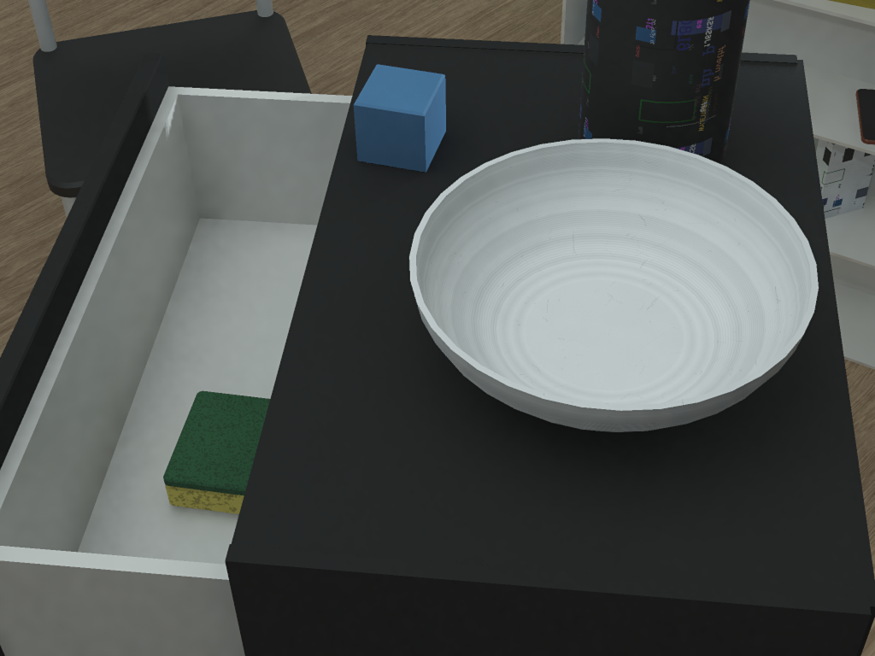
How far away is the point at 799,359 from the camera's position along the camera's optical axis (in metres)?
0.65

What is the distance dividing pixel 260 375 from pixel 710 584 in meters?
0.36

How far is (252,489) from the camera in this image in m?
0.60

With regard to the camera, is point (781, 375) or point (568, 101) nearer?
point (781, 375)

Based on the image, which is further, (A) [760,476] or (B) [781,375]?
(B) [781,375]

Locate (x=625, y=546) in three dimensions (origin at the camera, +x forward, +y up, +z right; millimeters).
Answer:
(571, -91, 79)

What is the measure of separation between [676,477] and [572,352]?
0.275ft

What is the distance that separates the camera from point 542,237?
69.2 cm

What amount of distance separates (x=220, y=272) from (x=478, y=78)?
0.22 meters

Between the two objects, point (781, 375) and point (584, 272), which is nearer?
point (781, 375)

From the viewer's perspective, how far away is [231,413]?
0.78 meters

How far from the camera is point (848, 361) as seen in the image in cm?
243.4

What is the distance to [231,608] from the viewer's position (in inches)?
24.44

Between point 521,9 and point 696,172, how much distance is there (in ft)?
8.85

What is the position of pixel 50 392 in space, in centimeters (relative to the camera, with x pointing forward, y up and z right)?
(68.9, -3.2, -19.4)

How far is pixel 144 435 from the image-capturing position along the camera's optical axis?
2.634 feet

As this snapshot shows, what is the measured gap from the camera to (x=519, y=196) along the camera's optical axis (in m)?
0.69
